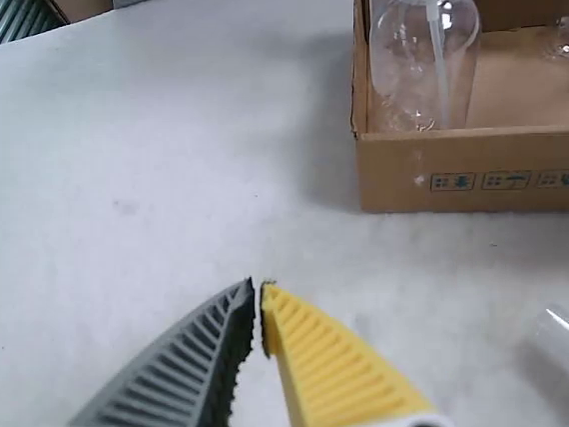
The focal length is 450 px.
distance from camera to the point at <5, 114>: 39.8 centimeters
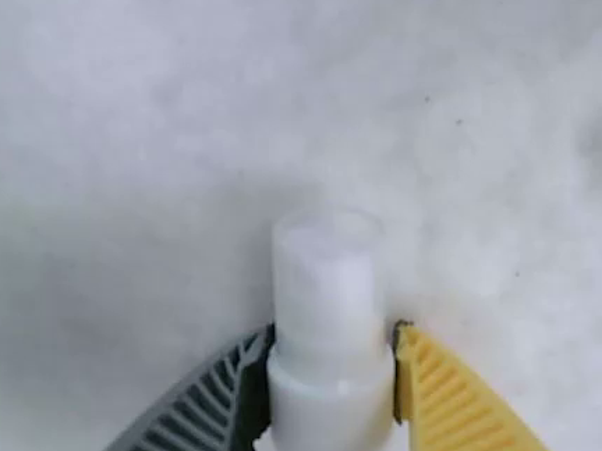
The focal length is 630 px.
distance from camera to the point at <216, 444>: 9.3 centimeters
